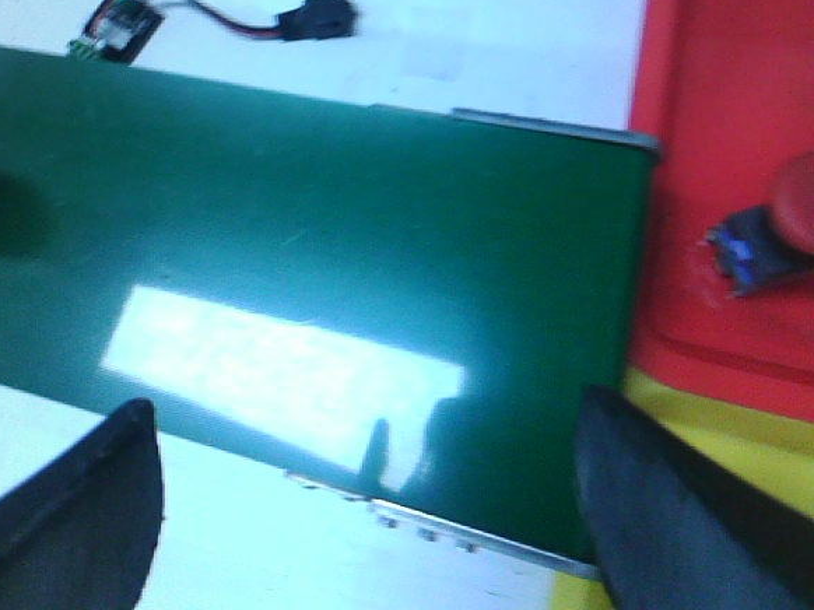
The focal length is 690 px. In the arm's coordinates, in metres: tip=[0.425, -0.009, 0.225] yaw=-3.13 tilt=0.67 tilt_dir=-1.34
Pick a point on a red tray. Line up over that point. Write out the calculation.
Red tray: at (725, 79)
Going straight down, the gripper lands at: (444, 456)
Offset right in the picture ≈ 0.135 m
Offset up in the picture ≈ 0.167 m
Picture right, in the arm's axes = (cos(yaw), sin(yaw)) = (cos(-3.13), sin(-3.13)) = (-1.000, -0.012)
Picture up, in the arm's axes = (-sin(yaw), cos(yaw)) = (0.012, -1.000)
Move = offset right × picture right + offset up × picture up = 0.135 × (-1.000, -0.012) + 0.167 × (0.012, -1.000) = (-0.133, -0.169) m
Target = tip + move = (0.425, -0.009) + (-0.133, -0.169) = (0.292, -0.178) m
Distance to move = √((-0.133)² + (-0.169)²) = 0.215 m
Lined up before the move (within 0.02 m)? 0.215 ≥ 0.02, so no
